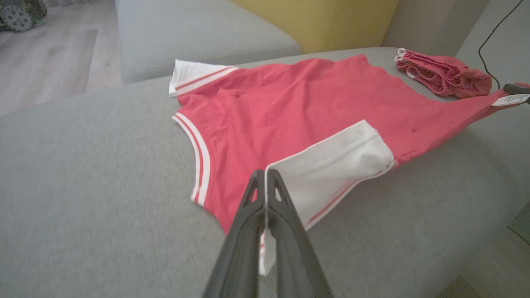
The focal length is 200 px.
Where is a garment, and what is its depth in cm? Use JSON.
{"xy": [440, 71], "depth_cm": 37.6}
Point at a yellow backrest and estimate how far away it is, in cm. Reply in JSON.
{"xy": [330, 25], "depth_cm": 63.5}
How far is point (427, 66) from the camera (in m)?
0.390
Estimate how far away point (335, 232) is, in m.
0.205
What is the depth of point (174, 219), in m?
0.196
